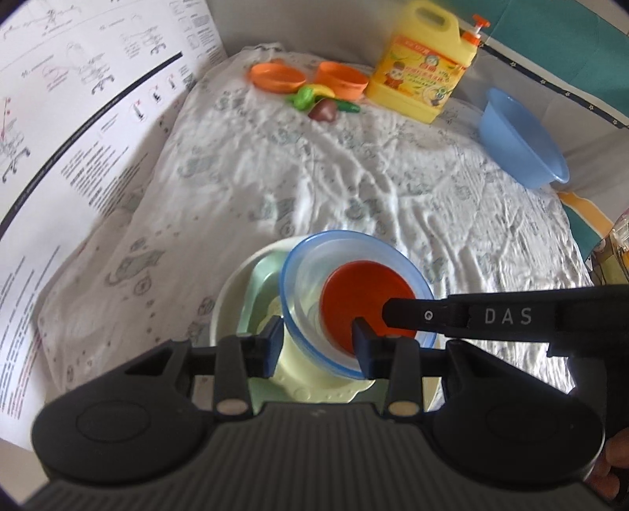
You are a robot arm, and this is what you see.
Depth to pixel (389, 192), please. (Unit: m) 0.345
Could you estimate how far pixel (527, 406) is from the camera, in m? 0.050
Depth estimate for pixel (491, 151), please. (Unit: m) 0.521
